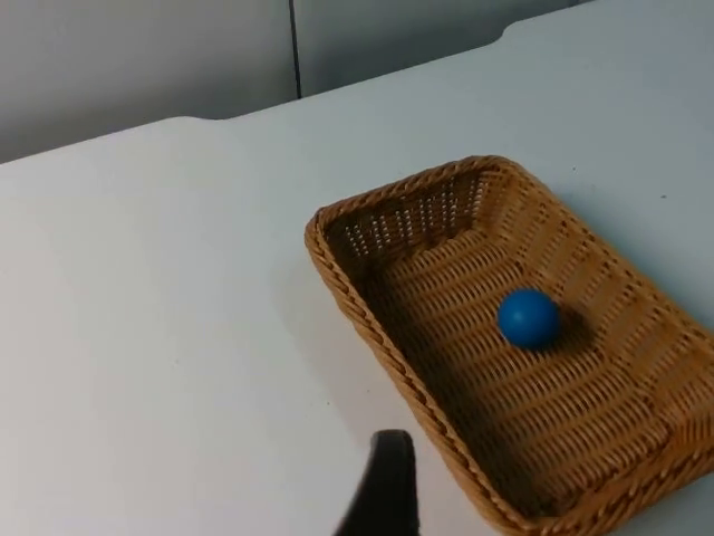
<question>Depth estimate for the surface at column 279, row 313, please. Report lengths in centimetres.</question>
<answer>54.9 cm</answer>
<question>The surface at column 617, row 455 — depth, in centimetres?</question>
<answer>45.2 cm</answer>
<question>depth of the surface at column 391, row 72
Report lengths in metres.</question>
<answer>0.857 m</answer>
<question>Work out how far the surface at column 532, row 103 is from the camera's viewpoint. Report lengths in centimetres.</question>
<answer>73.9 cm</answer>
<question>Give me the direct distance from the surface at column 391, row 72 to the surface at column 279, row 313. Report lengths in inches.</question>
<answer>17.0 in</answer>
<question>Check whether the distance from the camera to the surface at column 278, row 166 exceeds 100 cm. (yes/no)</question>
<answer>no</answer>
